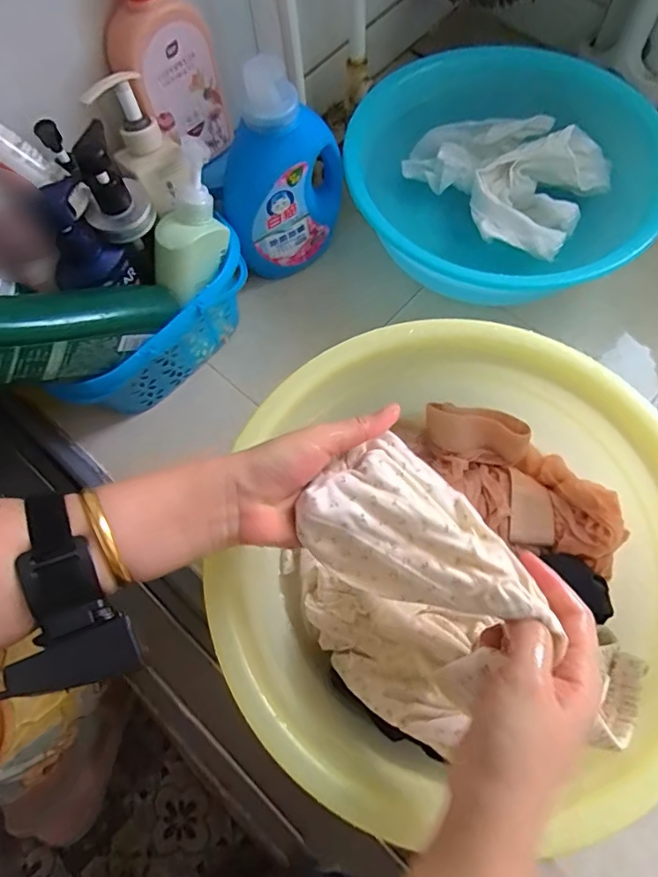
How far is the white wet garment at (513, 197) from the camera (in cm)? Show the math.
Edge pixels: (427, 131), (566, 241)
Physical size ≈ 21.8 cm
Size in pixels = sqrt((566 - 427)^2 + (241 - 131)^2) = 177 px
Focal length ≈ 520 px
Distance = focal length * physical size / size in pixels = 520 * 21.8 / 177 = 64.0 cm
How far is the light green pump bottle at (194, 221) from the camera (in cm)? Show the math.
Edge pixels: (205, 145), (164, 287)
Physical size ≈ 14.7 cm
Size in pixels = sqrt((205 - 164)^2 + (287 - 145)^2) = 148 px
Distance = focal length * physical size / size in pixels = 520 * 14.7 / 148 = 51.6 cm
